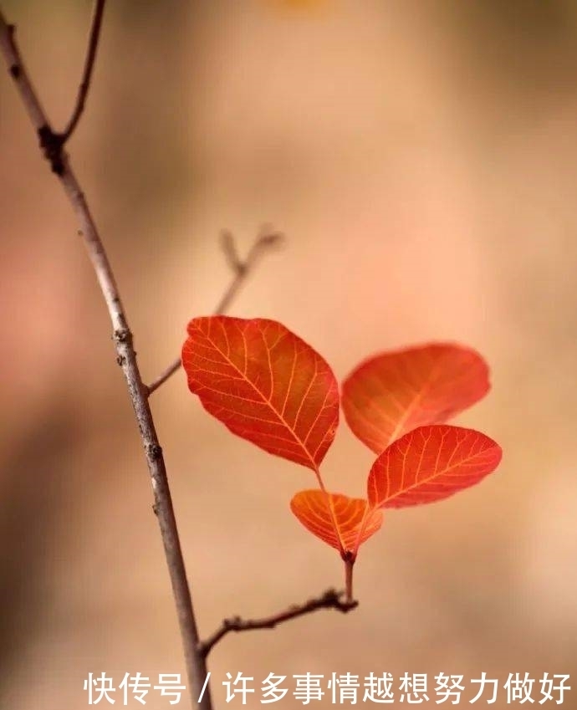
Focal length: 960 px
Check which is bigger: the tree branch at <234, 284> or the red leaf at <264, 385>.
tree branch
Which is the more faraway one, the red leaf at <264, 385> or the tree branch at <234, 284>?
tree branch
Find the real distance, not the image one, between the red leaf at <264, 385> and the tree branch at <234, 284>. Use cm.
11
